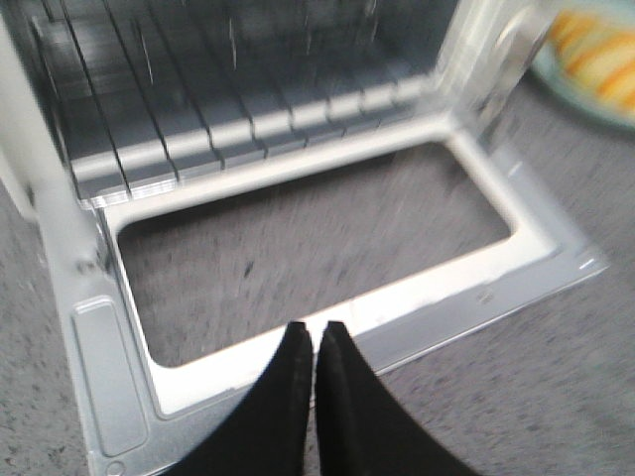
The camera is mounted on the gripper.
From the camera, how far is the spot at pixel (x=595, y=190)? Measure in m. A rough figure will do. Tell me briefly.
Answer:
It's about 0.38 m away.
How big is the depth gap between the spot at pixel (x=543, y=309) and the spot at pixel (x=278, y=415)? Measure in m. A rough figure will do. Tell me briefly.
Answer:
Looks like 0.23 m.
The spot at pixel (x=483, y=399) is how far from the camera? Measure in m. A rough figure will do. Tell me briefly.
Answer:
The depth is 0.27 m.
Along the viewing direction, how far away is the spot at pixel (x=362, y=457)? Measure in m. A rough figure will do. Tell me briefly.
Answer:
The spot at pixel (x=362, y=457) sits about 0.06 m away.
Give me the depth of the spot at pixel (x=381, y=285). Measure in m. A rough figure will do. Tell me briefly.
Answer:
0.30 m from the camera.
Is the spot at pixel (x=537, y=195) less than 0.2 m out from the lens? (Y/N)
Answer:
N
